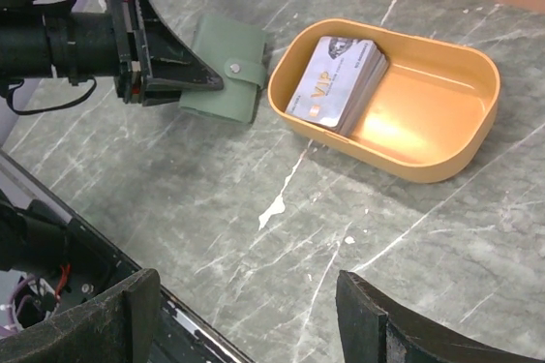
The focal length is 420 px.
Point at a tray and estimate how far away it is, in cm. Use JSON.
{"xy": [422, 130], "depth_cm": 35.0}
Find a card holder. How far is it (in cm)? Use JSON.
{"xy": [228, 41], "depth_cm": 44.3}
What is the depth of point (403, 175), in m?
0.330
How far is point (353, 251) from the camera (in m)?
0.354
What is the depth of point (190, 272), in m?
0.427
